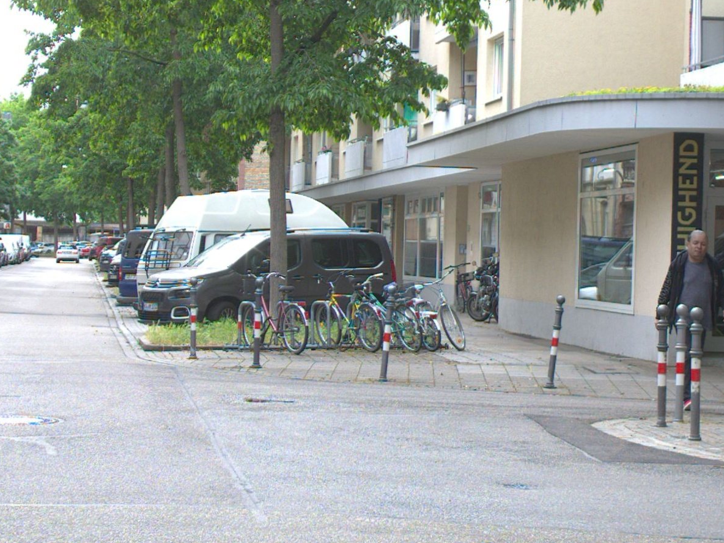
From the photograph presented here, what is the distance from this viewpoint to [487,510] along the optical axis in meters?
12.0

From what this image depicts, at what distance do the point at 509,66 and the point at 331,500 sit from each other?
34.7m

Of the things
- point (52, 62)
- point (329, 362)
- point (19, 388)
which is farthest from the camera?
point (52, 62)

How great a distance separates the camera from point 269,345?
28707 mm

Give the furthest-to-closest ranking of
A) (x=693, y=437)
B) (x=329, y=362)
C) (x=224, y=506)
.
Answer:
(x=329, y=362)
(x=693, y=437)
(x=224, y=506)

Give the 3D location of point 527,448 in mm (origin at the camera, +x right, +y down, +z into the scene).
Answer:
(1218, 1295, 15482)

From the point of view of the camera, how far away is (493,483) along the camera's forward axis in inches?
525

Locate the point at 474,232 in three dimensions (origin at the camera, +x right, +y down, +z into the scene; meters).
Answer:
(2.66, -0.91, 49.60)

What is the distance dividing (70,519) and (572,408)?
9.63 metres

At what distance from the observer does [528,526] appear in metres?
11.3

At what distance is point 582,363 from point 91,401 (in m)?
10.4

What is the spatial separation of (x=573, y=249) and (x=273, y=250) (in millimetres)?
4874

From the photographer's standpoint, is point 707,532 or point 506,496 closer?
point 707,532

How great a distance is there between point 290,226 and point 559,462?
17.5m

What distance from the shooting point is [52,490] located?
12014mm

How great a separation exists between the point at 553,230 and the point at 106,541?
2547 centimetres

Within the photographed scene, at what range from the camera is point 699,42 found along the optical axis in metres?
42.7

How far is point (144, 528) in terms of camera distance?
10507mm

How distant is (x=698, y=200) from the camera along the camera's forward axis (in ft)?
87.9

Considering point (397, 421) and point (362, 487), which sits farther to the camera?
point (397, 421)

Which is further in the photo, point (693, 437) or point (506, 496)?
point (693, 437)

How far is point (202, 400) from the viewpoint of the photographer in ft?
61.2

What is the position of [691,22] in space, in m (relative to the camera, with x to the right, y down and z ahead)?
(6.67, -5.01, 42.68)
